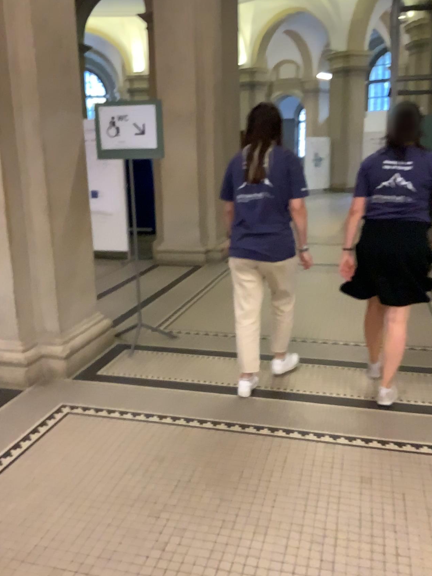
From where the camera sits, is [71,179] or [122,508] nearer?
[122,508]

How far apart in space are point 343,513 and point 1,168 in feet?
8.92

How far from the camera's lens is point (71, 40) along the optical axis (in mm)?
3764

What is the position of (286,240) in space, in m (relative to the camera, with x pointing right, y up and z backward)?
(0.40, 0.27, -3.13)

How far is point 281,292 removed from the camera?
11.1 feet

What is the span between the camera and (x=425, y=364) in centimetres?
382

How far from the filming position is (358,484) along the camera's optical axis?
2451 mm

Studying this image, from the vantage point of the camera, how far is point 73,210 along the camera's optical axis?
3.91 m

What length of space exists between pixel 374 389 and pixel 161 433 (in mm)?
1353

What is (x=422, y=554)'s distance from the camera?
203cm

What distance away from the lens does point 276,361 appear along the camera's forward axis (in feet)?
11.8

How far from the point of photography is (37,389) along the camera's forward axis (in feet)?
11.6

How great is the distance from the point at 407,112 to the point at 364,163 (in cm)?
35

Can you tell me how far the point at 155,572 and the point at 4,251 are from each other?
2279 mm

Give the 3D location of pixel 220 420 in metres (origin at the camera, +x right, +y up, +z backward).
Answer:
(0.02, -0.73, -3.08)

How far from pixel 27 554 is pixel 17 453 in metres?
0.77

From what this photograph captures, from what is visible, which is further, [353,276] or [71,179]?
[71,179]

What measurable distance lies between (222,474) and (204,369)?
1.27 m

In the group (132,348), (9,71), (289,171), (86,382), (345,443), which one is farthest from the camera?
(132,348)

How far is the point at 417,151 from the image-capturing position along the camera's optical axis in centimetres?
301

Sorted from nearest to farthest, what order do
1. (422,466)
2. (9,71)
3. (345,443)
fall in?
(422,466), (345,443), (9,71)

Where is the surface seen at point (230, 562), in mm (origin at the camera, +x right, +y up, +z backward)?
(52, -987, -2016)
